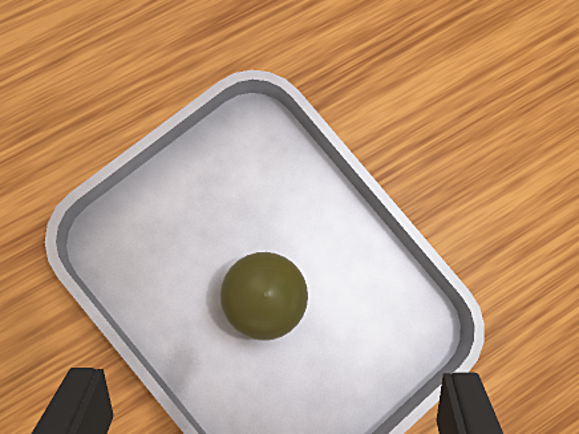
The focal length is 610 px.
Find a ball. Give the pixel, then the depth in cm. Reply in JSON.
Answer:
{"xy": [263, 296], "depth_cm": 36.5}

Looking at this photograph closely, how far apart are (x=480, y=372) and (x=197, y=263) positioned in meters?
0.214

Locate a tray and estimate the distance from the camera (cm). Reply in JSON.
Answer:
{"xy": [295, 206], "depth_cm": 43.4}

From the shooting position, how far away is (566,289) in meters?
0.446

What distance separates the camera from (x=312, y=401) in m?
0.413

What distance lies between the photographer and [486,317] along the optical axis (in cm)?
43.7

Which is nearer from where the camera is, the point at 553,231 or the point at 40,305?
the point at 40,305

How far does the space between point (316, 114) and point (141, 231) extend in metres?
0.145

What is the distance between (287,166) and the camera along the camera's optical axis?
17.25 inches

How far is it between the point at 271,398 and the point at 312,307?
68mm

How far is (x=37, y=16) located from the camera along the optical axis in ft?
1.451

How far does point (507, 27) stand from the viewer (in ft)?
1.562

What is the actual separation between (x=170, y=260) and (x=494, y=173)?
0.246m

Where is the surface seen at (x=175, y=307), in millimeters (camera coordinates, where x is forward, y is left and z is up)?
(415, 77, -61)

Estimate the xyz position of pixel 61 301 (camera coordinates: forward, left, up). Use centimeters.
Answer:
(41.1, 15.3, -5.7)

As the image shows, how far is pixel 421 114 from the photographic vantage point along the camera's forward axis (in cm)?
45.7

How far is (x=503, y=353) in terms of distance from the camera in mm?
434
